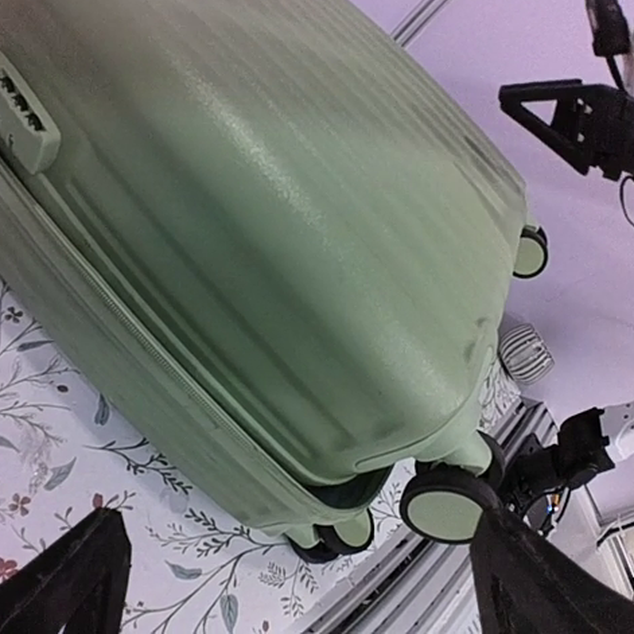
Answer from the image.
Identify whether the luggage at (252, 220) is left or right of the gripper in the image.
Left.
How far forward, along the gripper's axis, is the luggage at (252, 220) from the tips of the jaws in m?
0.12 m.
